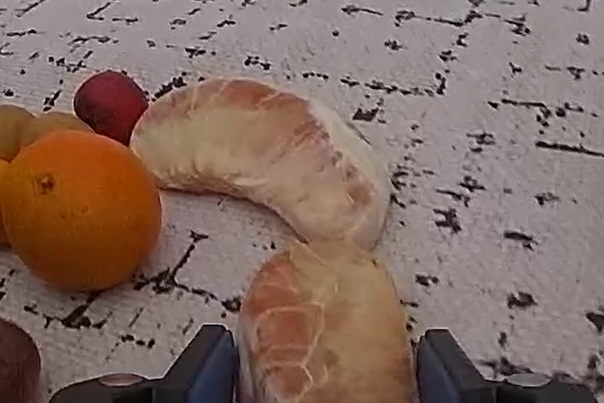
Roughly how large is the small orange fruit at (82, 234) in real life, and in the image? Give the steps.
True size: about 4.0 cm
Edges: (82, 133), (82, 291)
Size in the image = 291 - 133 = 158 px
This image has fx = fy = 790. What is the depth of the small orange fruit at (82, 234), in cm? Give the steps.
Distance = focal length * true size / size in the image = 790 * 4.0 / 158 = 20.0 cm
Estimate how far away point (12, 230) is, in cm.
18.9
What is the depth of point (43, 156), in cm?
19.1
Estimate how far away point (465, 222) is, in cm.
20.7
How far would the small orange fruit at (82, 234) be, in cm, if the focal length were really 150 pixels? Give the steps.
Distance = focal length * true size / size in the image = 150 * 4.0 / 158 = 3.8 cm
